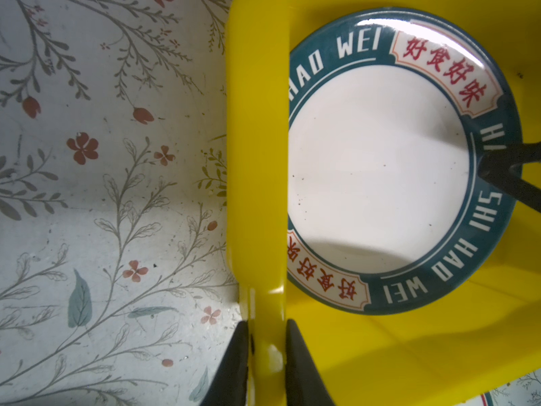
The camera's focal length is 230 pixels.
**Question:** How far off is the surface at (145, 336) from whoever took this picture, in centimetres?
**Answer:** The surface at (145, 336) sits 15.9 centimetres from the camera.

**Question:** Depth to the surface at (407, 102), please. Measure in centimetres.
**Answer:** The distance from the camera to the surface at (407, 102) is 17.1 centimetres.

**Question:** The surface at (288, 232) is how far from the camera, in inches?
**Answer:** Seen from the camera, the surface at (288, 232) lies at a depth of 6.4 inches.

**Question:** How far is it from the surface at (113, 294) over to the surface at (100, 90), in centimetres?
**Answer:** The surface at (113, 294) and the surface at (100, 90) are 12.2 centimetres apart.

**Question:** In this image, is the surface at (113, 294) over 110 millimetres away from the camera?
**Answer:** yes

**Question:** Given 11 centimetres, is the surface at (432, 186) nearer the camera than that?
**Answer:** no

